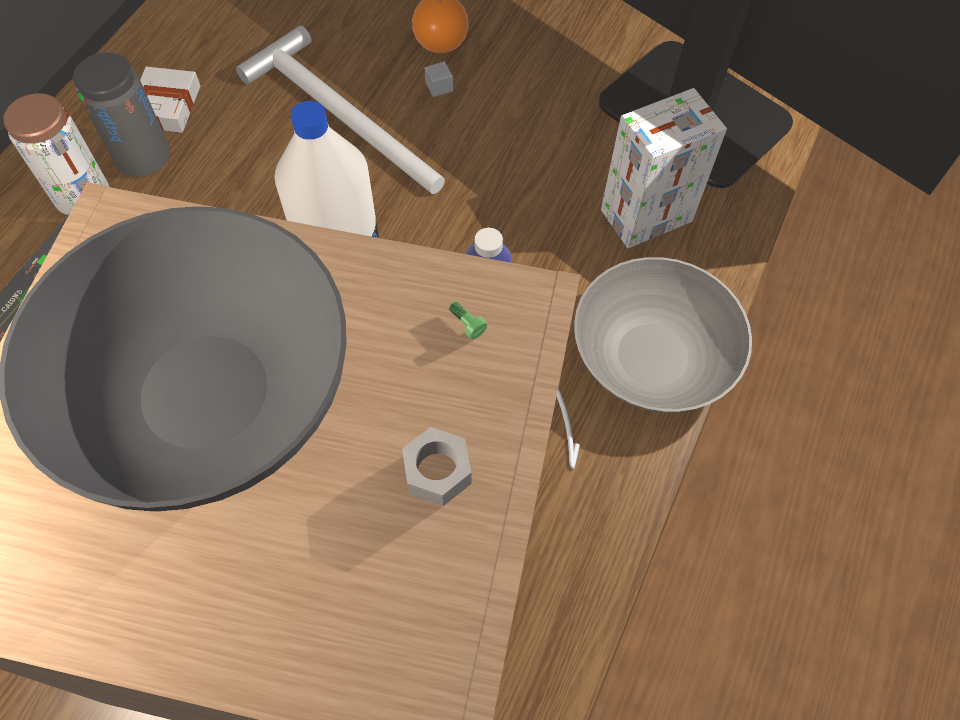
What's the straight distance from the bowl seen at (173, 359) over to the jar seen at (121, 113)? In mm, please.
571
From the camera's point of view, which is nearer: the bowl seen at (173, 359) or the box seen at (661, 166)?
bowl
What's the range from the camera to the bolt seen at (469, 321)? In mm, please.
583
